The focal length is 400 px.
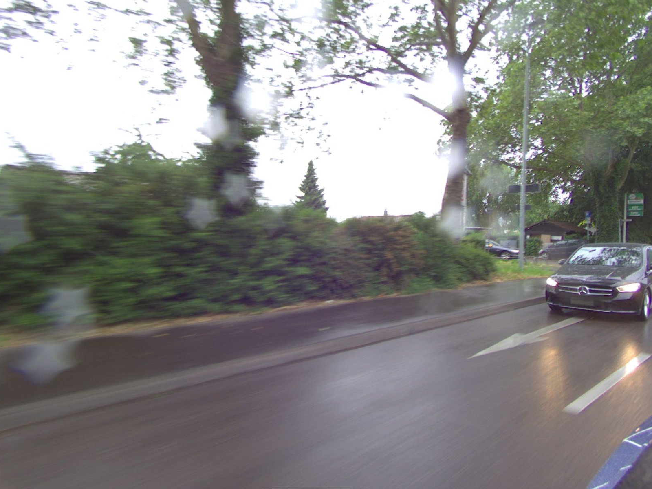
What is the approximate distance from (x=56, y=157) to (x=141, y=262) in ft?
6.45

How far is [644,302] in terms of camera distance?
811 centimetres

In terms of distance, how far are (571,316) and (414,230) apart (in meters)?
4.23

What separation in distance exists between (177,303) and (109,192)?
2096mm

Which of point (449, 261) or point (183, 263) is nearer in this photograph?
point (183, 263)

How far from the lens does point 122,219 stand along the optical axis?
6.38 metres

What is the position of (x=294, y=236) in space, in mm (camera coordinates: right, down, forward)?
(-708, -175, 8918)

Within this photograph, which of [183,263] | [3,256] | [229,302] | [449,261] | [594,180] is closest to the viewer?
[3,256]

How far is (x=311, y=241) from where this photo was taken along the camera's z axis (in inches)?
331

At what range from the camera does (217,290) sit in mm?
7203

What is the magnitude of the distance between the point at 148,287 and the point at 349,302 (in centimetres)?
426

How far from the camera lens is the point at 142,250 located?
6450 mm

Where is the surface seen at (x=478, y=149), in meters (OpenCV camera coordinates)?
(11.85, -7.10, 31.88)

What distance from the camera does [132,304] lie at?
246 inches

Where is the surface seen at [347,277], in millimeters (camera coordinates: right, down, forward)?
(487, 726, 9340)

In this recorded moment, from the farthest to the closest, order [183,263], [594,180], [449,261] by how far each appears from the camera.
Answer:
[594,180] → [449,261] → [183,263]

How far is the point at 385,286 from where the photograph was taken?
1027cm

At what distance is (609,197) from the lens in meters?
31.9

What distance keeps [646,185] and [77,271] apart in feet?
144

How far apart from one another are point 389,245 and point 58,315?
7.47 meters

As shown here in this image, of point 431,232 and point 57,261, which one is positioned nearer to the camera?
point 57,261

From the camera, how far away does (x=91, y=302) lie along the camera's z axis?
6.05m

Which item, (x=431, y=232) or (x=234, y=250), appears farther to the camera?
(x=431, y=232)
